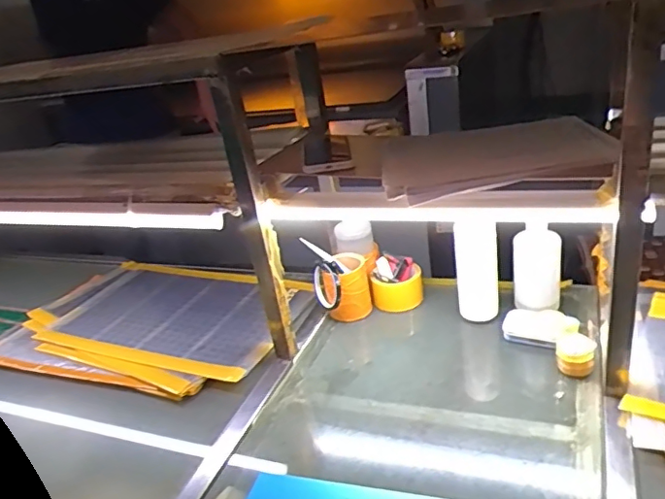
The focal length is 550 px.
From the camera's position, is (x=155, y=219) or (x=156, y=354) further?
(x=156, y=354)

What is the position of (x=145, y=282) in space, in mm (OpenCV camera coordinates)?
(-389, 68, 1144)

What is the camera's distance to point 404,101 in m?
1.716

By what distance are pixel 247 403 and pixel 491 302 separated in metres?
0.450

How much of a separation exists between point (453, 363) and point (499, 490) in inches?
8.67

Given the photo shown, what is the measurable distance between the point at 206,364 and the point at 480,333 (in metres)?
0.450

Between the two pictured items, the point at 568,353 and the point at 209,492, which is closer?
the point at 209,492

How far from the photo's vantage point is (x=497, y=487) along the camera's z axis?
2.160ft

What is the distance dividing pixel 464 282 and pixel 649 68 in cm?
44.8

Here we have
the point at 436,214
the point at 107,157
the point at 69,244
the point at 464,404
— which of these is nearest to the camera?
the point at 464,404

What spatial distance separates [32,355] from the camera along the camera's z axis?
95.7 cm

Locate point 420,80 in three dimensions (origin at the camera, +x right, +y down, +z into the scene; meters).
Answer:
(0.261, -0.500, 1.625)

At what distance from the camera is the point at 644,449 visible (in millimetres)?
664

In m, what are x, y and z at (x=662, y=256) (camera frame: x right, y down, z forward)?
(0.877, 0.019, 1.465)

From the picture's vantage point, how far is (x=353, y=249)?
3.405 feet

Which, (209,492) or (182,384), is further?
(182,384)

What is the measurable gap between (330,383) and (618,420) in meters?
0.395

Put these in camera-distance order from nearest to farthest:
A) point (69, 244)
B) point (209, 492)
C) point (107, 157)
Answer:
point (209, 492) < point (107, 157) < point (69, 244)

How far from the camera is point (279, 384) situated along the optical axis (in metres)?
0.853

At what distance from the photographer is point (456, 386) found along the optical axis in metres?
0.806

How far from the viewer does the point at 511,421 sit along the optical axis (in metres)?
0.743

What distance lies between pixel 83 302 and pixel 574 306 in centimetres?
92.2

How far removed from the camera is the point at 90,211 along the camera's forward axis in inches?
32.97
